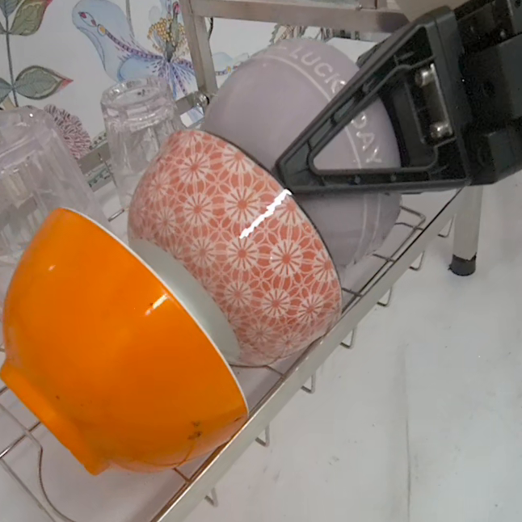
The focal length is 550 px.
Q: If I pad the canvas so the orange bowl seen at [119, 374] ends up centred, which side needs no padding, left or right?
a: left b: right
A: b: right
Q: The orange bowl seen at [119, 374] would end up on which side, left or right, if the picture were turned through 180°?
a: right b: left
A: a: right
